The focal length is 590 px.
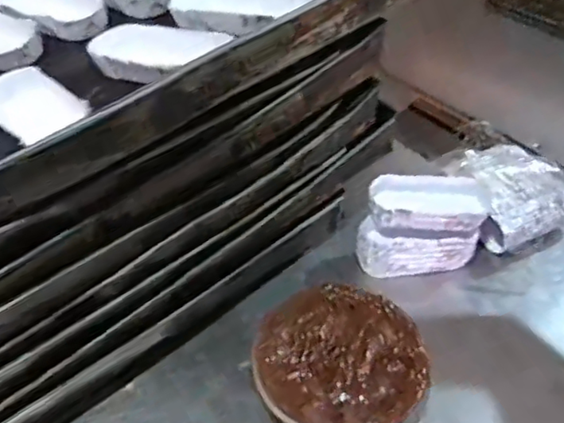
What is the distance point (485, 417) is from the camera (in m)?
0.650

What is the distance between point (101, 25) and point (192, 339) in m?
0.365

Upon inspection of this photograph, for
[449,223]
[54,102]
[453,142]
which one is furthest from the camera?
[453,142]

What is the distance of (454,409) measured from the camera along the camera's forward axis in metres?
0.662

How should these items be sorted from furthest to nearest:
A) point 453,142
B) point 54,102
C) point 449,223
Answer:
point 453,142 > point 449,223 > point 54,102

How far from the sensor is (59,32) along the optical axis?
0.614 m

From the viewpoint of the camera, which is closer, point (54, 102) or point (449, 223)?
point (54, 102)

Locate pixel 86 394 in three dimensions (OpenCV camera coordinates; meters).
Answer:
(-0.208, 0.196, 0.628)

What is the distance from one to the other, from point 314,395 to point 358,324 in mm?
93

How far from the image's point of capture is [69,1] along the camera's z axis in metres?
0.642

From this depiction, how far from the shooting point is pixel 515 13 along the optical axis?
1.167 m

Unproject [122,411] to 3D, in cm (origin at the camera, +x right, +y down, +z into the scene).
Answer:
(-17.3, 21.8, 64.2)

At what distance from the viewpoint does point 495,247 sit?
78.2 centimetres

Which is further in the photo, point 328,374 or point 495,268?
point 495,268

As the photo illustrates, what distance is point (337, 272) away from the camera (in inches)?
29.85

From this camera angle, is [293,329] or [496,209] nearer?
[293,329]

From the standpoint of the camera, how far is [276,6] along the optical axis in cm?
58.3

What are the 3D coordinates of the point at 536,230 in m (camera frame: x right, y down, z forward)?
(0.328, 0.024, 0.762)

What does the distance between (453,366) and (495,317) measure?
82 mm

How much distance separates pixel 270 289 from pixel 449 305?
0.735 ft

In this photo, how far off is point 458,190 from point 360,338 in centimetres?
24.4

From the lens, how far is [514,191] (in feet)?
2.499

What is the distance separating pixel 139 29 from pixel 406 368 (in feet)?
1.408
